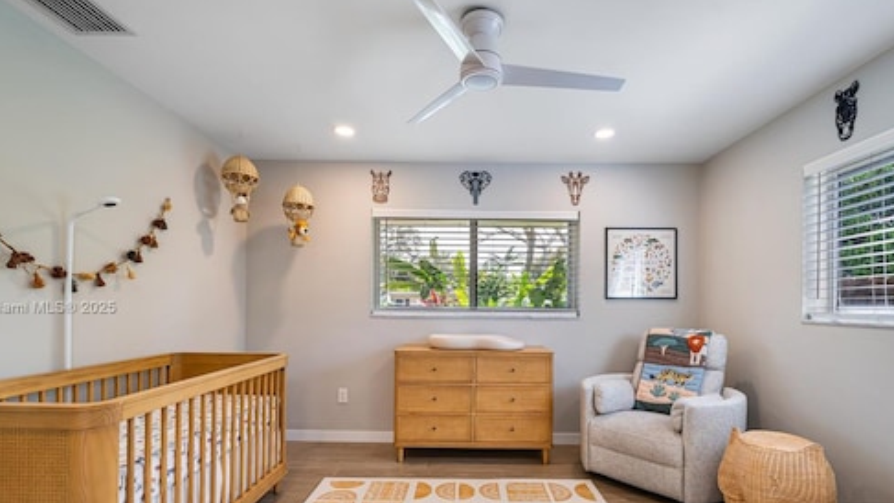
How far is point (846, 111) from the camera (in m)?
2.213
